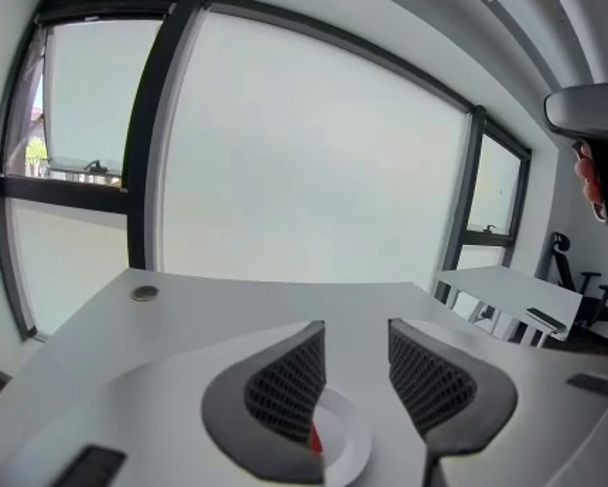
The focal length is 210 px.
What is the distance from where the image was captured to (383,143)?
0.899 m

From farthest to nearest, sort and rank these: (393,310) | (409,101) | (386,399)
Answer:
(409,101) → (393,310) → (386,399)

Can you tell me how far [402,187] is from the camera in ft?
3.257

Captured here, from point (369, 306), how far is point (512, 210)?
5.796 ft

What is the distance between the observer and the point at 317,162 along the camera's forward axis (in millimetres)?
869

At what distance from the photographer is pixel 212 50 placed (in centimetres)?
64.1

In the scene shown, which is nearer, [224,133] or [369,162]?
[224,133]

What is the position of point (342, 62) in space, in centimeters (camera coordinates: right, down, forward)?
(13.2, -79.5, 74.1)

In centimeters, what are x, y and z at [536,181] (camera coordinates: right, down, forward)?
(185.6, -46.1, 103.7)

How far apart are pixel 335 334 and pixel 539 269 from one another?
201.0cm

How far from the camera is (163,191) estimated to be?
77.9 cm

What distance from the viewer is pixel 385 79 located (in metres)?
0.794

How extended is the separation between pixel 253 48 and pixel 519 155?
1.950m

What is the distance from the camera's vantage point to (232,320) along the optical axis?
46.2 centimetres

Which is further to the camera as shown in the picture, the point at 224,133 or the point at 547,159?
the point at 547,159

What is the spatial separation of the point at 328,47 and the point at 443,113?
737 millimetres

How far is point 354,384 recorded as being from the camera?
0.330 metres

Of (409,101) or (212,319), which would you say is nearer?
(212,319)

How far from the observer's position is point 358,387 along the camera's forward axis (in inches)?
12.75

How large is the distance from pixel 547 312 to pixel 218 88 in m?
1.541

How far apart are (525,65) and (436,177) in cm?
87.0

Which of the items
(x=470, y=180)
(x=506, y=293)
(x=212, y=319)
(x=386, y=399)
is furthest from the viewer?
(x=470, y=180)

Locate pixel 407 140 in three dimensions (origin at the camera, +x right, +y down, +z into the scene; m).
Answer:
(0.514, -0.525, 0.917)
